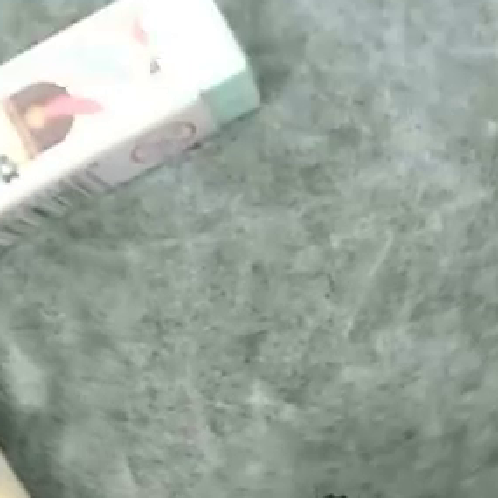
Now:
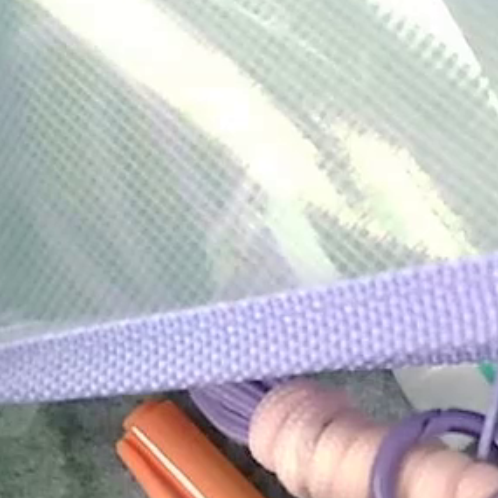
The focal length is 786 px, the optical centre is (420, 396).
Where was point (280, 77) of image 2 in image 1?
out of view
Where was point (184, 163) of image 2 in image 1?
out of view
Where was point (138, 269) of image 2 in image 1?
out of view
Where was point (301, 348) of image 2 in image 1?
out of view
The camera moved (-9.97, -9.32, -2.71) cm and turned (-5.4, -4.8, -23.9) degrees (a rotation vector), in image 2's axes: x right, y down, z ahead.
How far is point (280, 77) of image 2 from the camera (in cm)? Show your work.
Match in image 1: out of view, so can't triangulate
Depth by eye ≈ 14.3 cm
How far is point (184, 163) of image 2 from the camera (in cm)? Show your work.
Match in image 1: out of view, so can't triangulate
Depth by eye ≈ 14.6 cm
